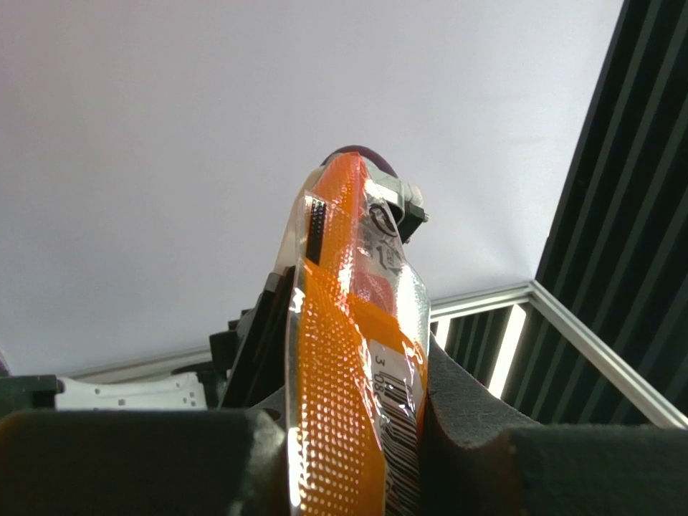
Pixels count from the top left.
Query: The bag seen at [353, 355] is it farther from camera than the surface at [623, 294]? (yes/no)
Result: No.
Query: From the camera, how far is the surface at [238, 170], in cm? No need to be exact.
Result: Approximately 63cm.
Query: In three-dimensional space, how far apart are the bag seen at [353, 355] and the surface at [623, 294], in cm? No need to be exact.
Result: approx 275cm
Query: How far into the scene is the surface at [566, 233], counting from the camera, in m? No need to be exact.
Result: 2.60m.
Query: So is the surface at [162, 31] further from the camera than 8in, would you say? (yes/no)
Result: Yes.
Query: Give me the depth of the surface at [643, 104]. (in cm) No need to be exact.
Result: Close to 214cm.
